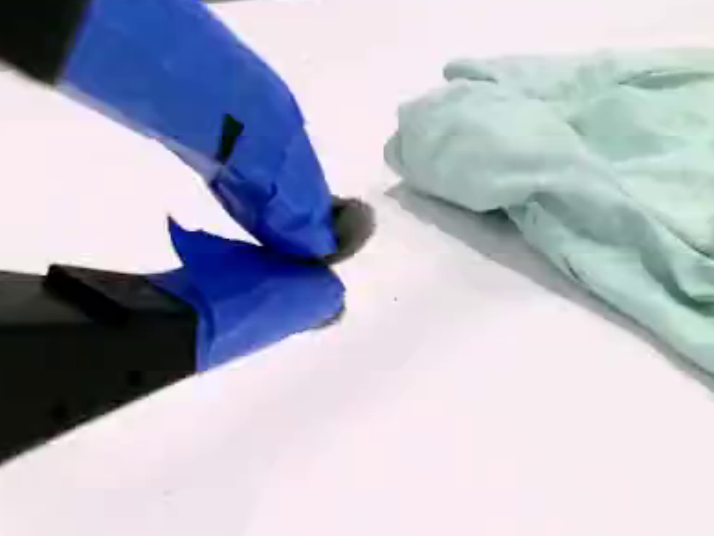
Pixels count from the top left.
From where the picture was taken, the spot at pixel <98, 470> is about 196 mm away.
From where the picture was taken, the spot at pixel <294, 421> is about 190 mm away.
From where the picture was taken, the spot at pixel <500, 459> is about 155 mm away.
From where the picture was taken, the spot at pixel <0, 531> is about 185 mm away.
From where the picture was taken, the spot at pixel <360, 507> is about 155 mm away.
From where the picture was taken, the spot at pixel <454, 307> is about 218 mm away.
